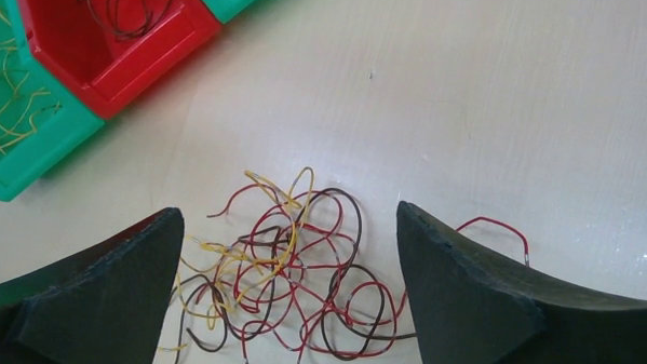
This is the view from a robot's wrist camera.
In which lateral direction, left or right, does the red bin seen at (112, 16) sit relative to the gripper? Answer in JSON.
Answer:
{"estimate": "left"}
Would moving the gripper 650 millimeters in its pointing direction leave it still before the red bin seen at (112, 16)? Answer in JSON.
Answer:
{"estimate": false}
